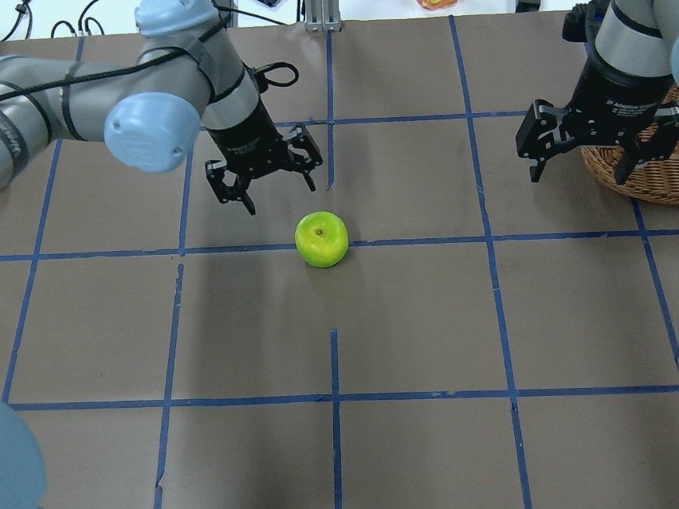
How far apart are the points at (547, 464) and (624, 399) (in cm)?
14.5
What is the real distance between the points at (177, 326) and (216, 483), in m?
0.23
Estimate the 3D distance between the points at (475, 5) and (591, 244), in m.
0.61
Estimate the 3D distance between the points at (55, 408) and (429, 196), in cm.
65.2
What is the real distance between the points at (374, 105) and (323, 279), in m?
0.34
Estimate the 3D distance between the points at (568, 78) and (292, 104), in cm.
49.5
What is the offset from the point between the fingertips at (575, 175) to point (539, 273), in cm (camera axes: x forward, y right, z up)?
21.8, 4.4, -11.8
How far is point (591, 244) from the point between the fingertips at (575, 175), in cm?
27.9
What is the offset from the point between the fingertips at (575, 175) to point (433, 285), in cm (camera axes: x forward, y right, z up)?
21.8, -11.7, -13.6
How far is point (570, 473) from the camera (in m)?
0.73
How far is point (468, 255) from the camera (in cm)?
86.5
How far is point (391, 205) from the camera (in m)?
0.91
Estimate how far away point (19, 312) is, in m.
0.87
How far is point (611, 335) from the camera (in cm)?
80.2
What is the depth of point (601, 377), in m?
0.78
